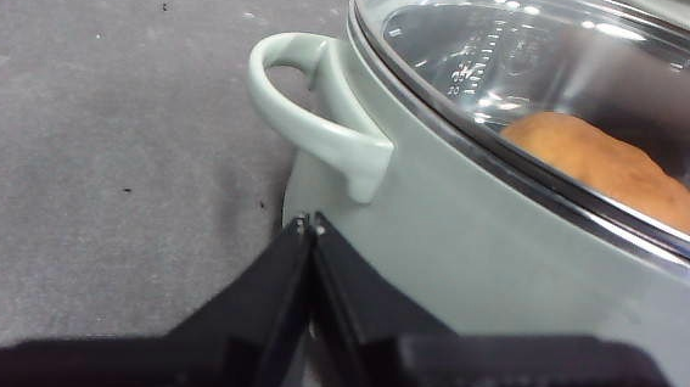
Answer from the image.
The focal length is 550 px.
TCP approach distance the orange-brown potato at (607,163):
0.100 meters
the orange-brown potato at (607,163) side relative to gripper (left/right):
Right
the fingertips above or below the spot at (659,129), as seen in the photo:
Below
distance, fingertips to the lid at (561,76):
0.236 meters
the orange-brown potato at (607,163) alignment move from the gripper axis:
Right by 0.127 meters, then down by 0.029 meters
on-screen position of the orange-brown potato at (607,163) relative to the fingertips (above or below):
Above
